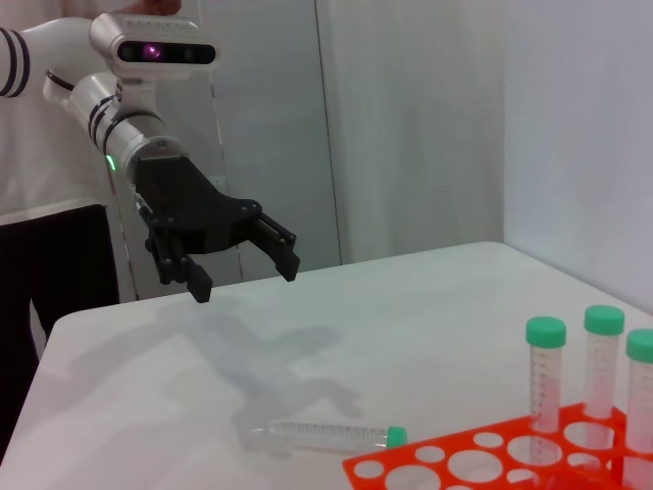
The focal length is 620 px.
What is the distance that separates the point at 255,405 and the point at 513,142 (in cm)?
53.8

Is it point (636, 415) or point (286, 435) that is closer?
point (636, 415)

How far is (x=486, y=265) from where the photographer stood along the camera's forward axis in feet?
2.763

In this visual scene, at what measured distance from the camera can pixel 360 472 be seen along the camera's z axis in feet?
1.122

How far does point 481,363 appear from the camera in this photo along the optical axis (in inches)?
23.05

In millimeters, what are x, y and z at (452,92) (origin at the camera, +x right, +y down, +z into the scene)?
(202, -261, 1052)

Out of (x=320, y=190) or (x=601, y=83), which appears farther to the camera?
(x=320, y=190)

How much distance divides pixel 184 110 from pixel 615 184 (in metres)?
1.182

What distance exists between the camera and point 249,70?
5.178 feet

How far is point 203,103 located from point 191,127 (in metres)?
0.069

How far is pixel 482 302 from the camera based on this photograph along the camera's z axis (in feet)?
2.375

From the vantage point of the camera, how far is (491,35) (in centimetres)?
91.7

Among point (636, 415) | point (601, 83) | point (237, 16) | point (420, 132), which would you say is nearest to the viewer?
point (636, 415)

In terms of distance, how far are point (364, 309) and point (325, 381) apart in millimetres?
168

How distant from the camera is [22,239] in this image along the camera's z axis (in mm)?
1070

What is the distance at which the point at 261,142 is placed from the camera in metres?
1.638

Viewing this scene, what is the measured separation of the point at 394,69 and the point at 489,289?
62.9 cm

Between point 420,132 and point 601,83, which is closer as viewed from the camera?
point 601,83

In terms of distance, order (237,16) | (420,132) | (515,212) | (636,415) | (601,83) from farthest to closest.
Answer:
(237,16) → (420,132) → (515,212) → (601,83) → (636,415)

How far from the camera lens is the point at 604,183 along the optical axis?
0.701 metres

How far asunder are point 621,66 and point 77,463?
2.069 ft

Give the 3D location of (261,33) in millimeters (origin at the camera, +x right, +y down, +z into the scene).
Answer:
(-179, -534, 1554)

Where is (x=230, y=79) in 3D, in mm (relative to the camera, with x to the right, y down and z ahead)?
(-263, -427, 1581)
